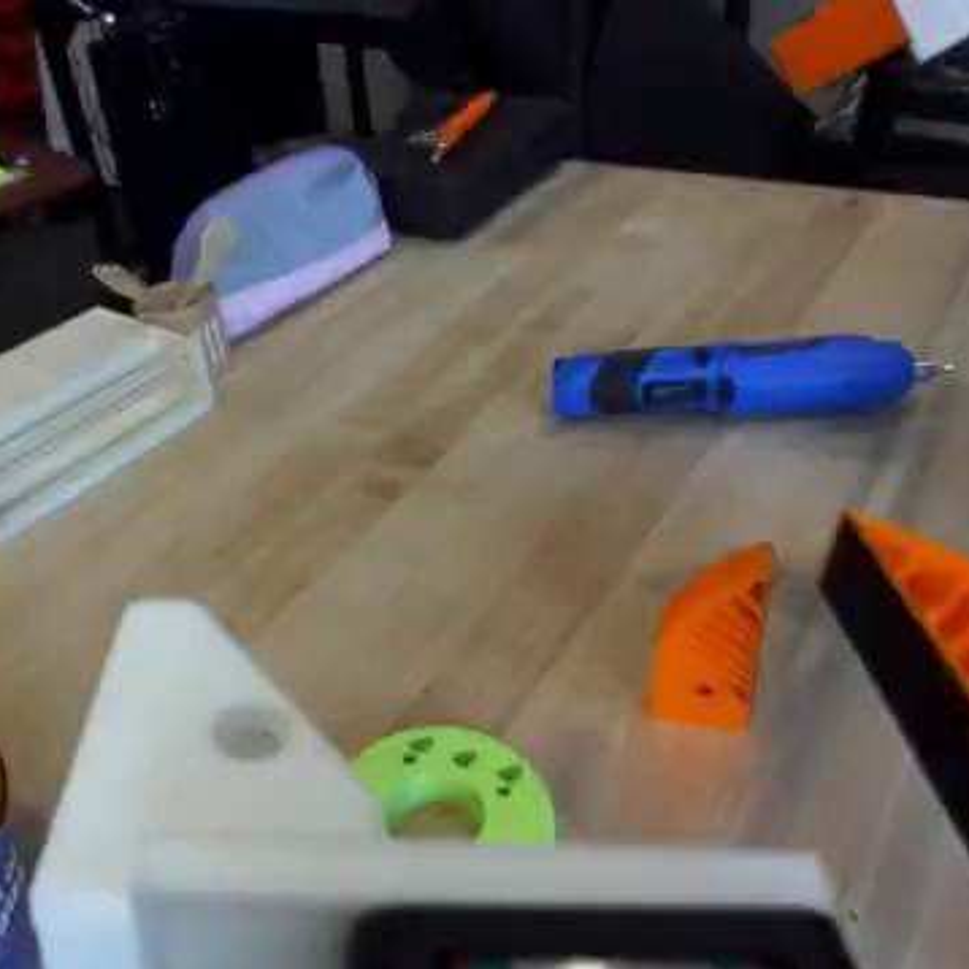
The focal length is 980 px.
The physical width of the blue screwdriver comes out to 0.041 metres.
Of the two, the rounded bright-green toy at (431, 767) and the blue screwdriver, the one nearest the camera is the rounded bright-green toy.
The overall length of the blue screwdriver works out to 0.228 metres.
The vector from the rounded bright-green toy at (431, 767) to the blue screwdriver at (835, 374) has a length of 0.341 metres.
